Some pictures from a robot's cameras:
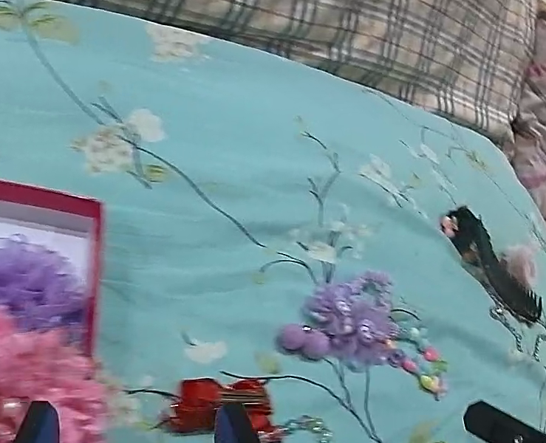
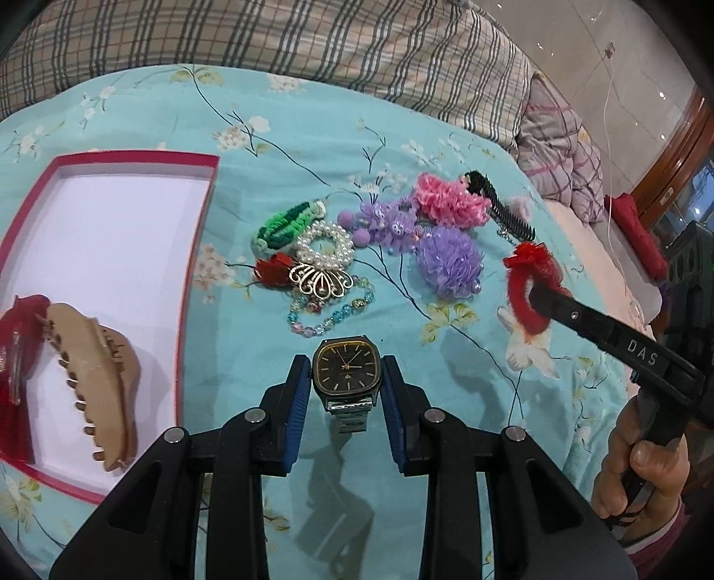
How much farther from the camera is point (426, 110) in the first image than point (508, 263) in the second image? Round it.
50 centimeters
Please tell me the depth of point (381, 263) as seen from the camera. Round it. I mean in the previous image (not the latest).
36 centimeters
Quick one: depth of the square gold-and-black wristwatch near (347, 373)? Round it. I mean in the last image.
11 centimeters
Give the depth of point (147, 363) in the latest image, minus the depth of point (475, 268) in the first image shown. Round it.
-29 centimeters
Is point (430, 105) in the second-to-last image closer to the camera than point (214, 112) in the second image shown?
No
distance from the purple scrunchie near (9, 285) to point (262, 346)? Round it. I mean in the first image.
16 centimeters
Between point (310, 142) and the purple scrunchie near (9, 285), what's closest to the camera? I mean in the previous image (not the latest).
The purple scrunchie near (9, 285)
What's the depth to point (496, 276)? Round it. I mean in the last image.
28 centimeters
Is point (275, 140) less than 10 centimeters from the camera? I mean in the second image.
No
